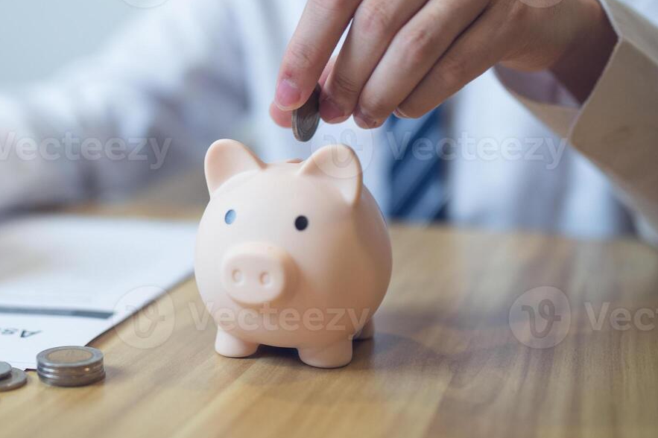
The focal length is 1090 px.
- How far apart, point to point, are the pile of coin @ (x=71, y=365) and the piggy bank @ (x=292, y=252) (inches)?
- approx 3.6 inches
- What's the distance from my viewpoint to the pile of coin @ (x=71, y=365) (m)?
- 0.400 meters from the camera.
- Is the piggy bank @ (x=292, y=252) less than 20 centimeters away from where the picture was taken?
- No
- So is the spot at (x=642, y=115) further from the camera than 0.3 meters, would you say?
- Yes
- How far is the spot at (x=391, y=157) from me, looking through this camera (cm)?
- Somewhere near 80.6 centimeters.
